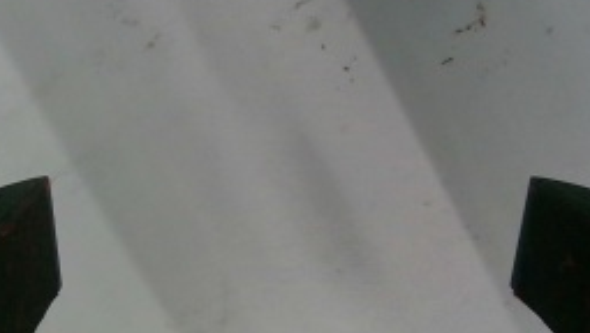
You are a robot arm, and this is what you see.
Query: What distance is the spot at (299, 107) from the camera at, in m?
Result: 0.23 m.
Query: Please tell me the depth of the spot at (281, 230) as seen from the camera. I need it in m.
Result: 0.24 m.
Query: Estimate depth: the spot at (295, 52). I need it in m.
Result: 0.23 m.
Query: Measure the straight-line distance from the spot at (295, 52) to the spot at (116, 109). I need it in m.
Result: 0.09 m.
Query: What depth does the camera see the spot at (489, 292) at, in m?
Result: 0.24 m.
